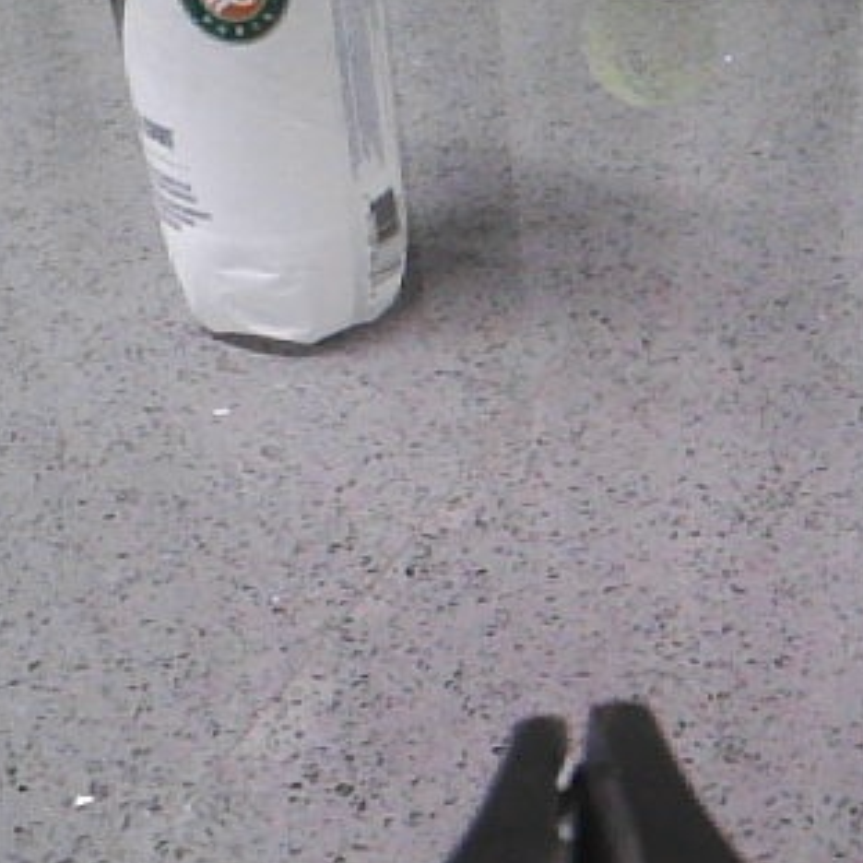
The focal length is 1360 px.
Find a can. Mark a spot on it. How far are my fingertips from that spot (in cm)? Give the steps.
Where the fingertips would meet: pixel (615, 814), depth ≈ 11.7 cm
Can: pixel (258, 73), depth ≈ 35.7 cm
Ahead = object depth − fingertip depth = 35.7 − 11.7 = 24.0 cm
Right of the fingertips ≈ -8.7 cm
Down from the fingertips ≈ -12.8 cm
Straight-line distance = √(ahead² + right² + down²) = √(24.0² + (-8.7)² + (-12.8)²) = 28.6 cm
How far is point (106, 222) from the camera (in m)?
0.473
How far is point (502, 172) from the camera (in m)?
0.499
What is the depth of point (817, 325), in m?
0.425
